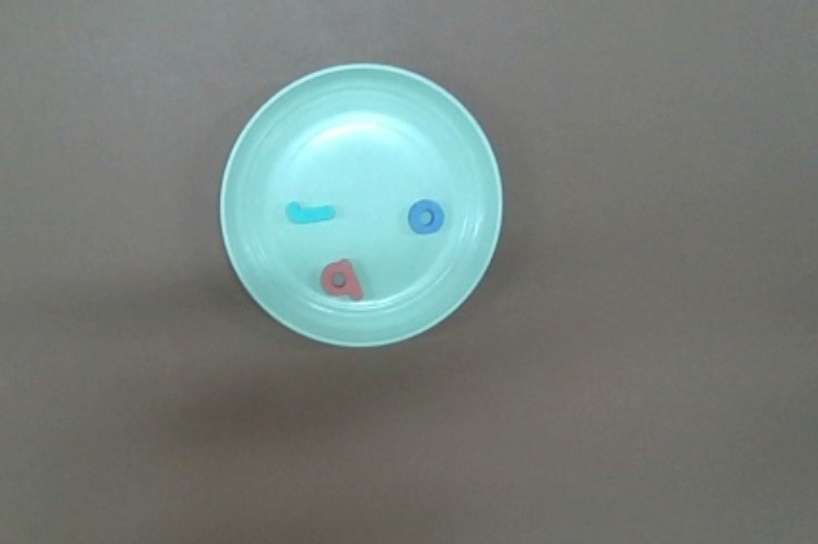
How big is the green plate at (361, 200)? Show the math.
Real size ≈ 19.6 cm
Opposite edges: (361, 66), (361, 345)
Size in the image = 345 - 66 = 279 px
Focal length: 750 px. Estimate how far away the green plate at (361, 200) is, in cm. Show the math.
Distance = focal length · real size / size in the image = 750 · 19.6 / 279 = 52.7 cm
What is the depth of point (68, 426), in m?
0.57
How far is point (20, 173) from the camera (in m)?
0.52
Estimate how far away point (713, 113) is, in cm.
54.8
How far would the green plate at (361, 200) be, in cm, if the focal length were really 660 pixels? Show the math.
Distance = focal length · real size / size in the image = 660 · 19.6 / 279 = 46.4 cm
